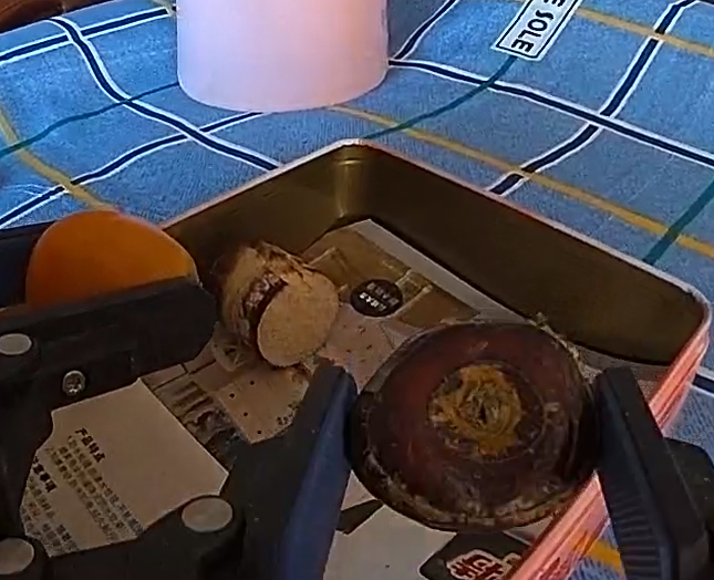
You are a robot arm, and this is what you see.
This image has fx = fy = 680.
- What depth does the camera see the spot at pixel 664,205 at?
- 0.296 metres
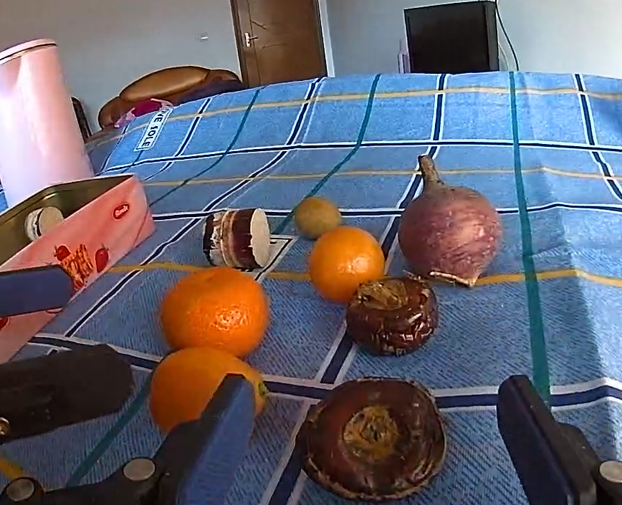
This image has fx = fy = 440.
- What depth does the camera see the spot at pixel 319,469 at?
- 0.108 metres
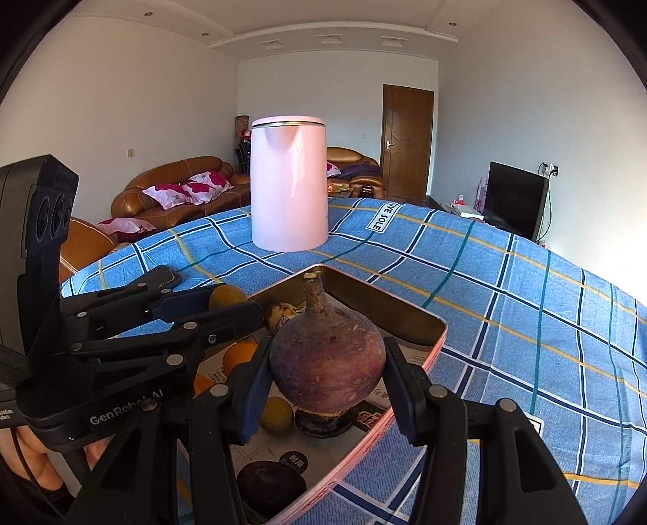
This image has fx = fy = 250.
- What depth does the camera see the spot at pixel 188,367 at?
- 0.081 metres
